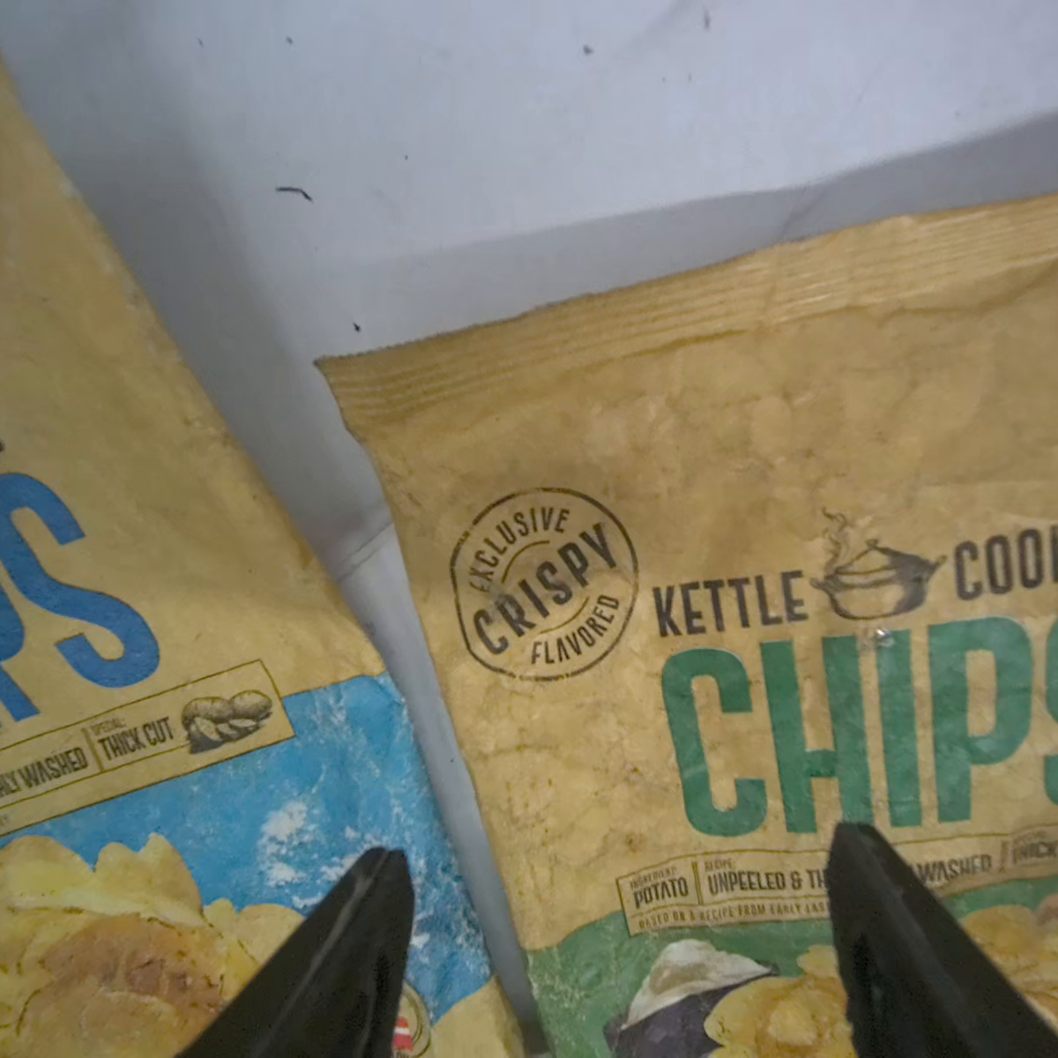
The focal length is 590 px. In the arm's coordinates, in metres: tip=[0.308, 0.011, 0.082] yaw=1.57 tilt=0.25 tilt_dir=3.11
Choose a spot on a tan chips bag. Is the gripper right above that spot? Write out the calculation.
Tan chips bag: pixel (853, 516)
Going straight down, the gripper lands at: (575, 698)
Gap right in the picture ≈ 0.059 m
Gap up in the picture ≈ 0.045 m
Picture right, in the arm's axes = (cos(yaw), sin(yaw)) = (cos(1.57), sin(1.57)) = (0.001, 1.000)
Picture up, in the arm's axes = (-sin(yaw), cos(yaw)) = (-1.000, 0.001)
Move = gap right · picture right + gap up · picture up = 0.059 · (0.001, 1.000) + 0.045 · (-1.000, 0.001) = (-0.045, 0.059) m
Goal = tip + move = (0.308, 0.011) + (-0.045, 0.059) = (0.263, 0.070) m
Length of the move = √((-0.045)² + 0.059²) = 0.074 m
Lined up (within 0.02 m)? 0.074 ≥ 0.02, so no
